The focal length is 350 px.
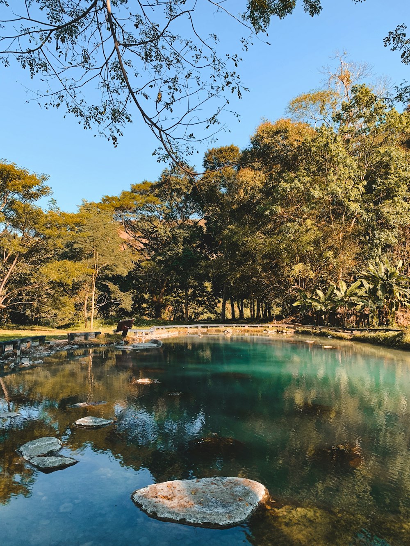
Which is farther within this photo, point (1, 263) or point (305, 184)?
point (305, 184)

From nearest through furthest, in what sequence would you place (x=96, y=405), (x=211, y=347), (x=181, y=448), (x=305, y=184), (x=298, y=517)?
(x=298, y=517)
(x=181, y=448)
(x=96, y=405)
(x=211, y=347)
(x=305, y=184)

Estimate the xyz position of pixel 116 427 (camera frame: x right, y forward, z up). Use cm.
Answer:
(-146, 581, -256)

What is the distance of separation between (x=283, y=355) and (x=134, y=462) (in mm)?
9884

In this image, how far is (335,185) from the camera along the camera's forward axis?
19.8 meters

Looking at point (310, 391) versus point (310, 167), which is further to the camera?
point (310, 167)

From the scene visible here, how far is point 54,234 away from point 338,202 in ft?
54.2

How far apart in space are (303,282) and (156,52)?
20.6 meters

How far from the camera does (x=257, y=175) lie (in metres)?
24.6

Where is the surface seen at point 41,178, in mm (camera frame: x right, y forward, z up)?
(-7882, 16906, 4538)

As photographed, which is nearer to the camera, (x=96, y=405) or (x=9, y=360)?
(x=96, y=405)

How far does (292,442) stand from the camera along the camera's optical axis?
5230mm

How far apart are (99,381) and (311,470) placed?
20.6 feet

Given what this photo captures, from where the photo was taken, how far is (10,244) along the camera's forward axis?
1642cm

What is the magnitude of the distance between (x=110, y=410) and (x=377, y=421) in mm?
4889

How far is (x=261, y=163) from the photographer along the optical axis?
78.6 feet

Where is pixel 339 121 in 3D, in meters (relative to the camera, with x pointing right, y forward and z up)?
(8.24, 21.50, 9.26)

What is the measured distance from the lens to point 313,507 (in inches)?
141

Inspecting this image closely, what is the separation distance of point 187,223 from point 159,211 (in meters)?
2.71

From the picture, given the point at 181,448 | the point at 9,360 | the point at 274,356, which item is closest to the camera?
the point at 181,448

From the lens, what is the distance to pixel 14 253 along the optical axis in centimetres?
1741

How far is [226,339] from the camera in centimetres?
1934

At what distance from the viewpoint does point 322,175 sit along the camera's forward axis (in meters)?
22.0
